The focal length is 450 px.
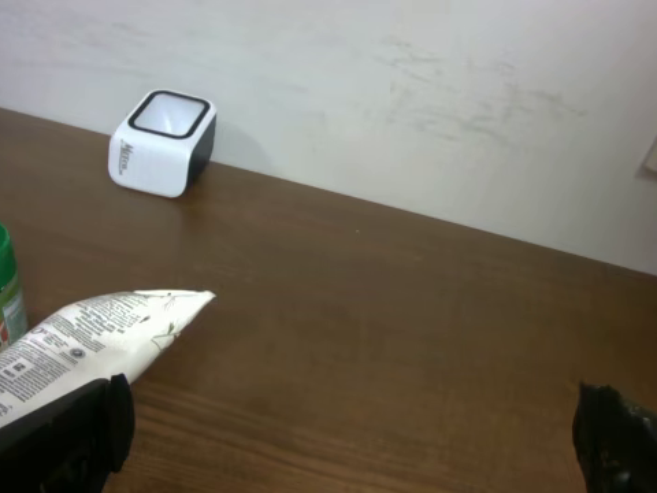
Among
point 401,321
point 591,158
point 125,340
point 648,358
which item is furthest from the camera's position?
point 591,158

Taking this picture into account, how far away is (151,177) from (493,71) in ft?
1.394

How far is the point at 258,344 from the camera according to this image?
13.65 inches

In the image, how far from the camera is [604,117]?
21.27 inches

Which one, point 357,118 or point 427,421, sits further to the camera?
point 357,118

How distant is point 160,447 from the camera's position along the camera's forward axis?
258 millimetres

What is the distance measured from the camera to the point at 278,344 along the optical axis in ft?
1.152

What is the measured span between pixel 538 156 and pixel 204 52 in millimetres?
455

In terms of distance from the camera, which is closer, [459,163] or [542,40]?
[542,40]

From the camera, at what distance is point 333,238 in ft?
1.702

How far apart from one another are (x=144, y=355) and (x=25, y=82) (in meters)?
0.545

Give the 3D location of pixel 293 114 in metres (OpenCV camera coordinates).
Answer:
(-0.046, -0.176, 0.593)

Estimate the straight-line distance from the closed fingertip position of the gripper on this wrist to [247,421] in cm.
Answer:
21.2

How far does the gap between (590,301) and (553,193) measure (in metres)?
0.157

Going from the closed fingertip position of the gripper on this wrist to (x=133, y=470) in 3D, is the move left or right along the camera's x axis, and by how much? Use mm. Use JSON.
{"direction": "left", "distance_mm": 109}

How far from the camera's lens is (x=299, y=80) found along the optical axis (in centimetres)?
57.1

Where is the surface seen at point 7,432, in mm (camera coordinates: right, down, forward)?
(-50, 29, 70)

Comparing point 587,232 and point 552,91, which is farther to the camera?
point 587,232

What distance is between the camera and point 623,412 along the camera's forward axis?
0.252 ft

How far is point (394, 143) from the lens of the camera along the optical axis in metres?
0.594

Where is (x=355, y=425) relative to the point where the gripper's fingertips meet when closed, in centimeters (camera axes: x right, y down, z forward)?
(1.5, 8.6, 20.5)

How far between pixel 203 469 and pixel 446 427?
167 millimetres

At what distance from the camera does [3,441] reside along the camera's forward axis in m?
0.067

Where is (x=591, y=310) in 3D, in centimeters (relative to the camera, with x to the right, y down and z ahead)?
(30.8, 7.4, 50.7)

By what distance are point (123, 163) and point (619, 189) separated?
0.625 m

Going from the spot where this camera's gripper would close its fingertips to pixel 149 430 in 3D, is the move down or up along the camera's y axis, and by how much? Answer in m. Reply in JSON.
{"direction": "down", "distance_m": 0.075}

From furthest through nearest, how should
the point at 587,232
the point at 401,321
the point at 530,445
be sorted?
1. the point at 587,232
2. the point at 401,321
3. the point at 530,445
